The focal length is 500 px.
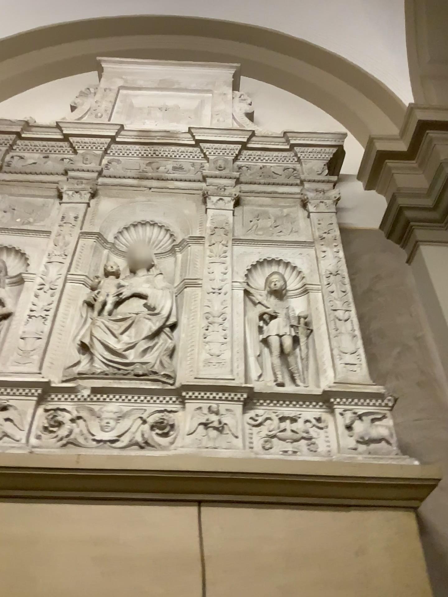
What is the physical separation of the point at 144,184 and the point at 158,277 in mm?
716

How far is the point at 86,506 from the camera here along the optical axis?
1.63 metres

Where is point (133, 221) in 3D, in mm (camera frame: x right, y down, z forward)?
(-501, -412, 2715)

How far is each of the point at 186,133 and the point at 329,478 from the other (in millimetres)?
2249

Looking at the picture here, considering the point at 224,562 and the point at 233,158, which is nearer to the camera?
the point at 224,562

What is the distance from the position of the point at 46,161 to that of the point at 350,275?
1887 mm

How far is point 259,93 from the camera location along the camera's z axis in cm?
390

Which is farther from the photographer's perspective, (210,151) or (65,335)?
(210,151)

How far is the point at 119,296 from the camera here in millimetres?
2324

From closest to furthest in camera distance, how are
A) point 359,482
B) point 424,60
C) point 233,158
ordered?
1. point 359,482
2. point 233,158
3. point 424,60

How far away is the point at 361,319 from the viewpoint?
2.52m

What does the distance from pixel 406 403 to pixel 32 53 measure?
3605 millimetres

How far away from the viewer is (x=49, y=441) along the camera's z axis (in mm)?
1795

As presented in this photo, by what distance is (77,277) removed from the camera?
2.39 meters

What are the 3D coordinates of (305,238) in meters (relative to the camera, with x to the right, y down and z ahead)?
(0.43, -0.31, 2.64)

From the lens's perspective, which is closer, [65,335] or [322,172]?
[65,335]

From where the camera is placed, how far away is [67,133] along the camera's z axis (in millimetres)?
3018

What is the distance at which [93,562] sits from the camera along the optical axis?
153 centimetres

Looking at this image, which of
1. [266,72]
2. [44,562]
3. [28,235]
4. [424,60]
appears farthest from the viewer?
[266,72]

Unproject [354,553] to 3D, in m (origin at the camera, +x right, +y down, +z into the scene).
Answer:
(0.41, 0.81, 1.59)

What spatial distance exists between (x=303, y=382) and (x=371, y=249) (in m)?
1.09

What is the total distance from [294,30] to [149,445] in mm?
3305

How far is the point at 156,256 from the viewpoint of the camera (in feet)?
8.42
